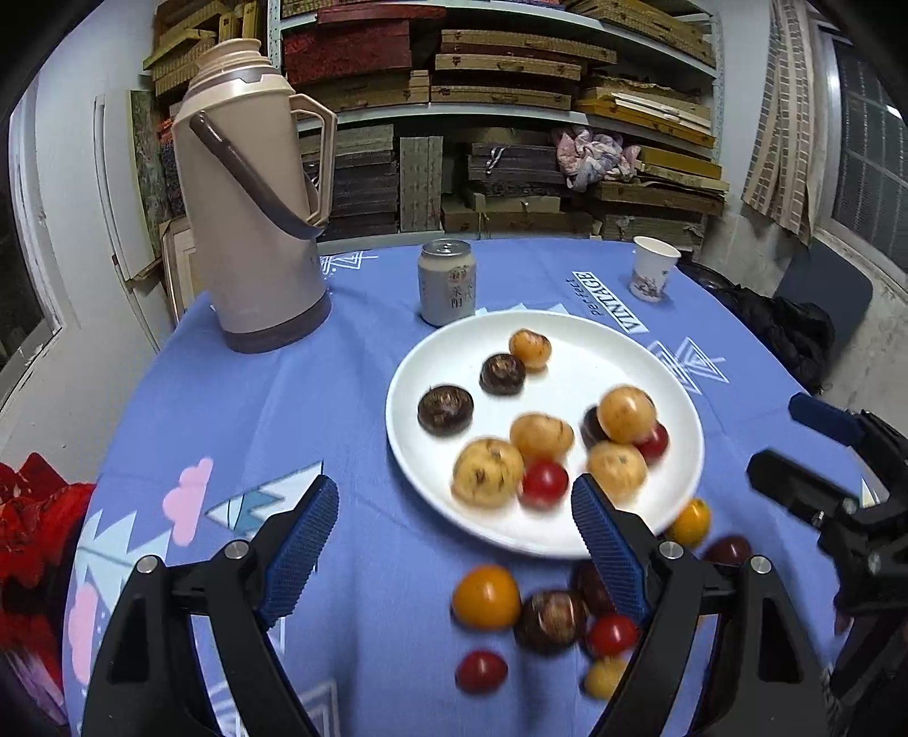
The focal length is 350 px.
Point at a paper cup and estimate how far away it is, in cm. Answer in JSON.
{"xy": [654, 257], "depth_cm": 41.0}
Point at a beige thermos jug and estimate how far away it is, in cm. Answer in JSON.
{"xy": [256, 213], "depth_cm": 27.9}
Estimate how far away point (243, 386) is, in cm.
33.0
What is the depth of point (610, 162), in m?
1.058
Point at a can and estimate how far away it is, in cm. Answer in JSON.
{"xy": [446, 259], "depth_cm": 34.8}
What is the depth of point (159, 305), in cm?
108.6
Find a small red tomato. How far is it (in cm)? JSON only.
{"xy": [613, 633], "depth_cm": 14.1}
